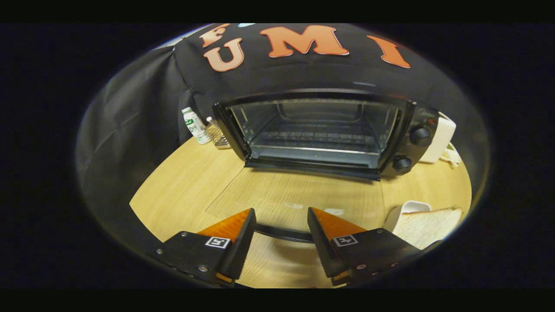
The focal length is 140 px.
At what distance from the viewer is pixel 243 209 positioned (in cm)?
25.9

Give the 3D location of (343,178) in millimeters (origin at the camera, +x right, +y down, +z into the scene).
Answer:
(129, 40, 272)

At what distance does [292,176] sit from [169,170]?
477mm

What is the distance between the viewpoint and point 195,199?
297mm

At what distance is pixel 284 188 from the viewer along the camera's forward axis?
28.5 centimetres

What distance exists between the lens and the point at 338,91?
0.148m

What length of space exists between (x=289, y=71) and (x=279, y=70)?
0.174 feet

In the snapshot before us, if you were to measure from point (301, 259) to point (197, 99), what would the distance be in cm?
126.6

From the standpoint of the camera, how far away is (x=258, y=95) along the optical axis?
192mm

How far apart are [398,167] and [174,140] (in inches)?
50.14

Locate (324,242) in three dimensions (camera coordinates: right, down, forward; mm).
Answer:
(30, 64, 80)

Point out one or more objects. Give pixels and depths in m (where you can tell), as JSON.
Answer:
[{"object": "light wooden table", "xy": [186, 182], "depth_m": 0.356}, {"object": "white dish", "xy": [398, 211]}, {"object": "wire rack", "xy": [216, 136]}, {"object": "black toaster oven", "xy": [321, 130]}, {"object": "white plastic bottle", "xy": [196, 126], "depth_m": 0.467}]

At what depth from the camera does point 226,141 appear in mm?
460

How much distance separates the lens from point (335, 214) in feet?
0.712

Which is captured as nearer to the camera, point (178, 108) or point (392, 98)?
point (392, 98)

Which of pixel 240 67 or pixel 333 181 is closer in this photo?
pixel 333 181

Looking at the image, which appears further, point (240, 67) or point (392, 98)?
point (240, 67)

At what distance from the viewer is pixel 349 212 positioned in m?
0.213
